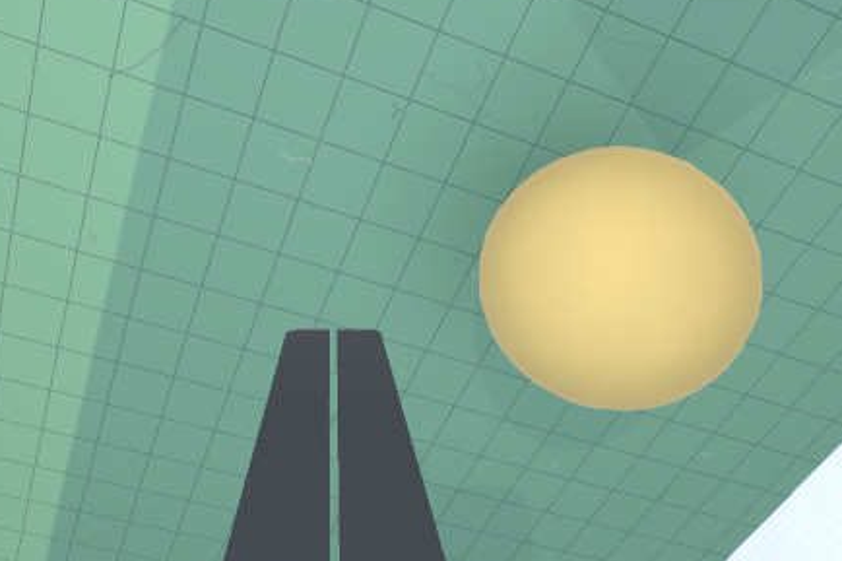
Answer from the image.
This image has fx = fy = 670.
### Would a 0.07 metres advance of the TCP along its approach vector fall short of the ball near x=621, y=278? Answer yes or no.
no

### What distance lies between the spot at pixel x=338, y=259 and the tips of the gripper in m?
0.107 metres

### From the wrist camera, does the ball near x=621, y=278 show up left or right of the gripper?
right

